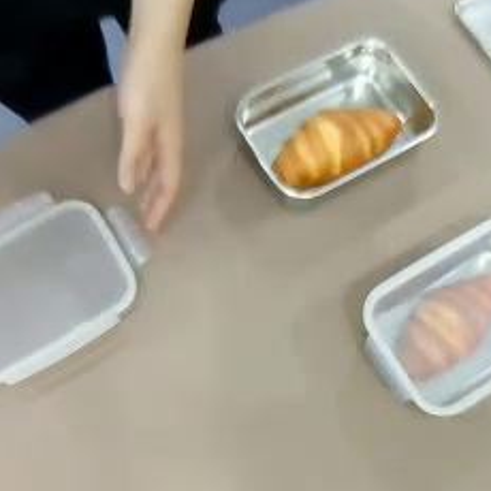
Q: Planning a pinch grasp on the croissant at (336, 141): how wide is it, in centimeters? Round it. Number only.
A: 6
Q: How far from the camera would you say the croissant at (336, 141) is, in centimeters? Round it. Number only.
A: 73
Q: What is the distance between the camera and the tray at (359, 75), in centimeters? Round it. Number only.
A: 79
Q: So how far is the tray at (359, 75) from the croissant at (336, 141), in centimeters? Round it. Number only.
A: 11
